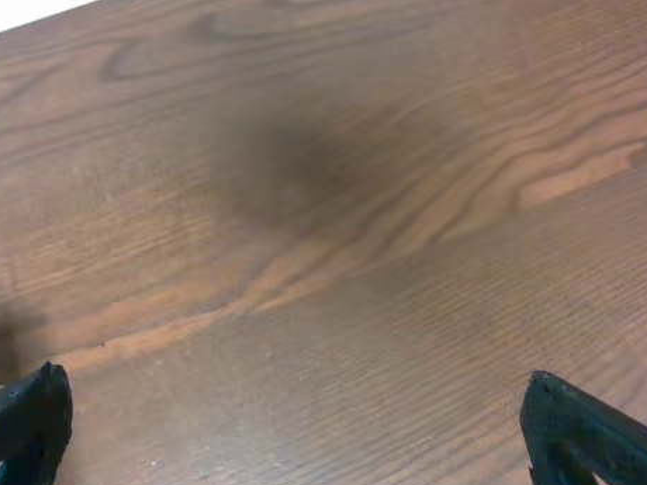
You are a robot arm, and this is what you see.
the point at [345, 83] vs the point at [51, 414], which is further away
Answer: the point at [345, 83]
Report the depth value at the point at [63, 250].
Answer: 351 mm
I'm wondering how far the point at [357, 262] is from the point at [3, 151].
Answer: 321 mm
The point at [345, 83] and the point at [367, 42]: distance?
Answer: 49 mm
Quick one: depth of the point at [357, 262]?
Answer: 351 mm
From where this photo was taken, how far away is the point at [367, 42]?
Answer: 417 mm
